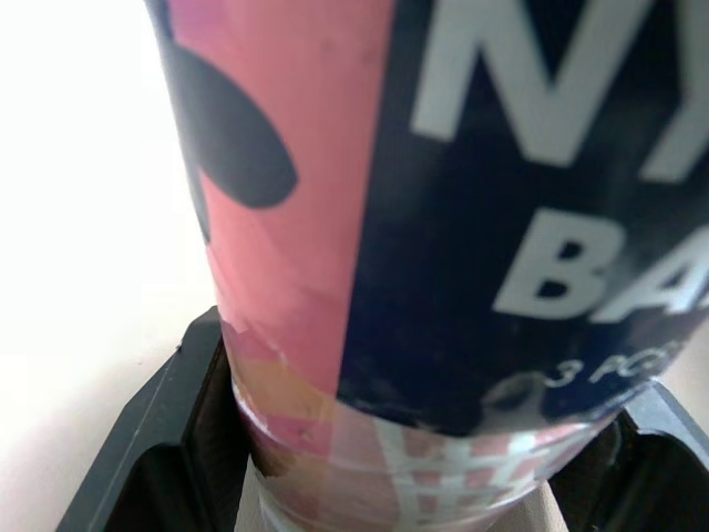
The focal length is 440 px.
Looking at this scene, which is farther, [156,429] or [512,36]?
[156,429]

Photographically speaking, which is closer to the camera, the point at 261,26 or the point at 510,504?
the point at 261,26

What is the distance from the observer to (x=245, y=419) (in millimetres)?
66

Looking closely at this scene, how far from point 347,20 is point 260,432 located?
0.177ft

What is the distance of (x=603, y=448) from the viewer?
6.3 centimetres

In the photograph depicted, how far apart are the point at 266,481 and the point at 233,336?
0.030 m

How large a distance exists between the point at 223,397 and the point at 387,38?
55mm

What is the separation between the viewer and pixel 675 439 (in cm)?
5.8

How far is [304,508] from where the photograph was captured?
0.067m

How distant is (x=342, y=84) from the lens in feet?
0.130

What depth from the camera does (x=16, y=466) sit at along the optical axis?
0.083 m

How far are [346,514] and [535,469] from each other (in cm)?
2.8

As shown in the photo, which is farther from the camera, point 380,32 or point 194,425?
point 194,425

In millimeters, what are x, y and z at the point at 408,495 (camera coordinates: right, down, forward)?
(7, 31, 58)

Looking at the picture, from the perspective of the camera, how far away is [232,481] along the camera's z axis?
6.9 centimetres

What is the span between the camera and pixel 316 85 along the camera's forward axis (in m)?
0.040

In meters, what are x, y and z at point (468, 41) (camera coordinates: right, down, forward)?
(0.010, -0.019, 0.037)

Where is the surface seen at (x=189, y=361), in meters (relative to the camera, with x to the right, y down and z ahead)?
(-0.025, 0.015, 0.065)

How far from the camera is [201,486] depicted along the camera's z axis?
61 millimetres
